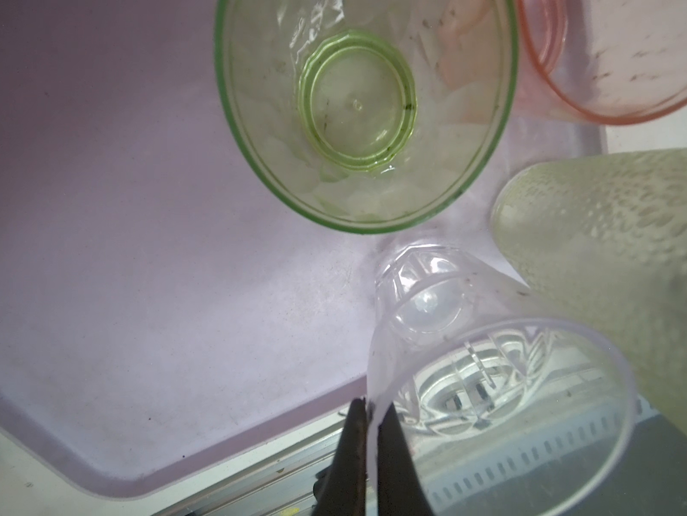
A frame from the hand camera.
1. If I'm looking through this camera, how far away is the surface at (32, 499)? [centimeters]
23.7 centimeters.
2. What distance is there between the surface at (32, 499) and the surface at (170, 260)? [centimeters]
22.2 centimeters.
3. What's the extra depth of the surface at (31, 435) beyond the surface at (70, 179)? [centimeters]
5.1 centimeters.
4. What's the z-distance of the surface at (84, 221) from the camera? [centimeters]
16.1 centimeters.
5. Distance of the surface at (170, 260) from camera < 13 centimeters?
No.
